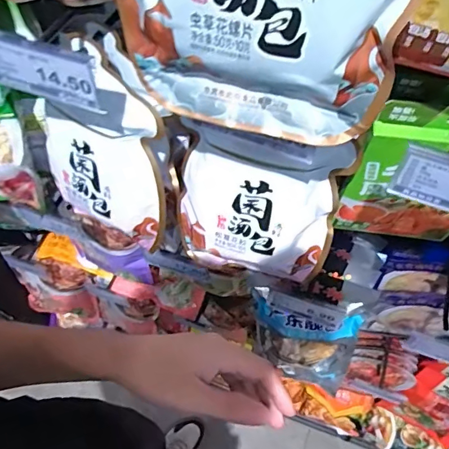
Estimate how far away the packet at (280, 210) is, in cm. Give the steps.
Opposite edges: (183, 125), (359, 147)
Real size ≈ 18.1 cm
Apparent size = √((359 - 183)² + (147 - 125)²) = 177 px
Focal length ≈ 450 px
Depth = focal length × real size / apparent size = 450 × 18.1 / 177 = 46.0 cm
